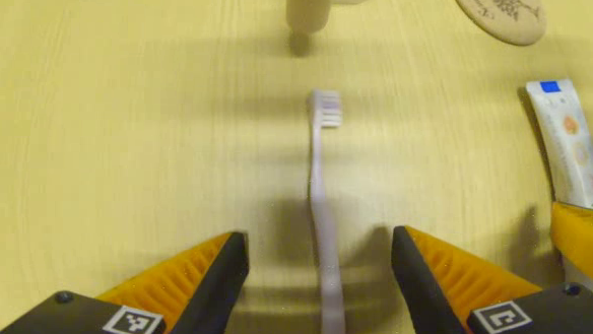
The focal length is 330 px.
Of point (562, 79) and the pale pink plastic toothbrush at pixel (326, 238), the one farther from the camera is point (562, 79).
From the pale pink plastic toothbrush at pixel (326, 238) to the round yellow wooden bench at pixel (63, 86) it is 202 mm.
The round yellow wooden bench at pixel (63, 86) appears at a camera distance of 178 mm.
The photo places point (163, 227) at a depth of 165 mm.
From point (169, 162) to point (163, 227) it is 41 mm.
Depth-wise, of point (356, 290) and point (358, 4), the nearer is point (356, 290).
